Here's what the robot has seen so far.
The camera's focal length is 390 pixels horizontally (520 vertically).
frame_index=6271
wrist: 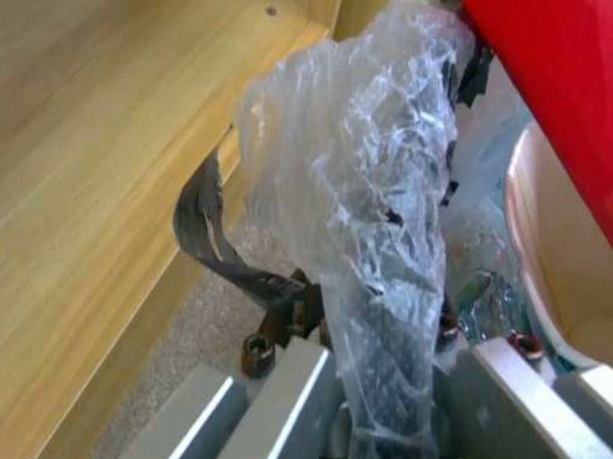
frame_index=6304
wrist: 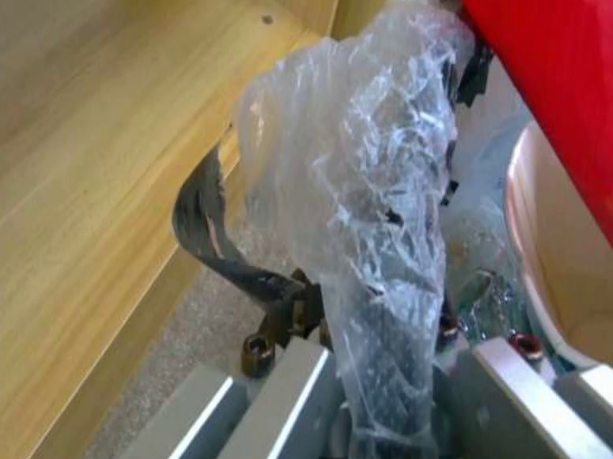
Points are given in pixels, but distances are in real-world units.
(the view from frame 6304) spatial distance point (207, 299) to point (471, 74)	13.4 inches.
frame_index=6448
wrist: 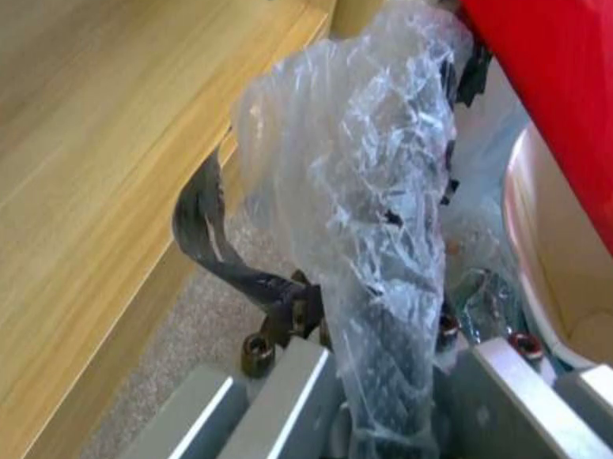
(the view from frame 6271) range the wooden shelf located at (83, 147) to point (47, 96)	2.3 inches.
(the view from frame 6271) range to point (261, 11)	18.6 inches.
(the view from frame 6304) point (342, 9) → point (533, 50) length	16.6 inches.
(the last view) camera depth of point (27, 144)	13.4 inches.
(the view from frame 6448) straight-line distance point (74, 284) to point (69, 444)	3.8 inches.
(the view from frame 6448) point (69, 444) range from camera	12.2 inches.
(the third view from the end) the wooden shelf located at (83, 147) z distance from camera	14.0 inches.
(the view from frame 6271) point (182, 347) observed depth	15.4 inches.
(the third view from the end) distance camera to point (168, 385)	14.9 inches.
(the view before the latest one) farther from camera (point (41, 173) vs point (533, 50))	Point (41, 173).
